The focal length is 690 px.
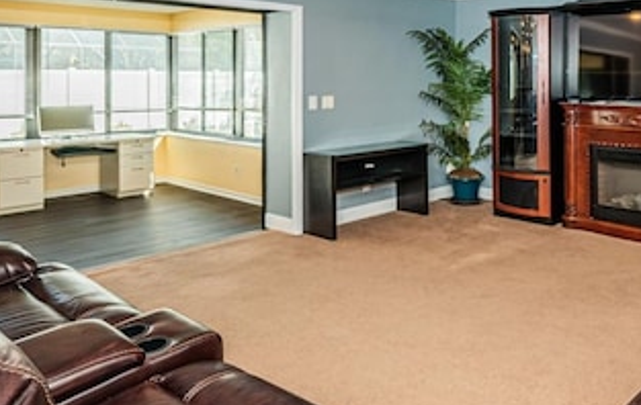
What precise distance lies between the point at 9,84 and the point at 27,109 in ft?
1.08

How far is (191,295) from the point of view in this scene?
4.70 m

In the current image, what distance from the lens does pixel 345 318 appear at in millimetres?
4150

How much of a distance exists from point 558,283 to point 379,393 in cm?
207

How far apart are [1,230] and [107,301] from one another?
5.00m

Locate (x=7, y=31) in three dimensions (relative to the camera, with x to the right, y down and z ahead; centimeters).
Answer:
(-357, -196, 876)

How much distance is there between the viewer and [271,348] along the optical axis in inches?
146

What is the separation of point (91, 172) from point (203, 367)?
25.3 ft

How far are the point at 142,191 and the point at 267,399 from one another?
302 inches

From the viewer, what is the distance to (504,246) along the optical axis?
569cm

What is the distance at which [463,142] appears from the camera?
751 cm

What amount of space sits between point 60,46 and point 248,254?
4854mm

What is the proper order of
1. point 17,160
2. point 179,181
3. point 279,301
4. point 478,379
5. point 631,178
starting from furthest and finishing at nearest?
point 179,181
point 17,160
point 631,178
point 279,301
point 478,379

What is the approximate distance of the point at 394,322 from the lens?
159 inches

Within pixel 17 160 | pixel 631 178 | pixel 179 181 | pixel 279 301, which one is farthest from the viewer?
pixel 179 181

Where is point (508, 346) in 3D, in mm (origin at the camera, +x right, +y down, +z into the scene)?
(1005, 770, 3548)

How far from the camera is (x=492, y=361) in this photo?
3.38 meters

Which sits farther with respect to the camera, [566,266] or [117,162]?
[117,162]

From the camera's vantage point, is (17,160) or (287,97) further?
(17,160)

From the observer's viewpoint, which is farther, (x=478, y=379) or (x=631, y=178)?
(x=631, y=178)

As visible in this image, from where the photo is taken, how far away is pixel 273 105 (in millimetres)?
6655

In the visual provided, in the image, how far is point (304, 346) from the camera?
12.2 ft

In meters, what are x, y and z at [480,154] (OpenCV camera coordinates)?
(1.76, -0.53, 7.46)
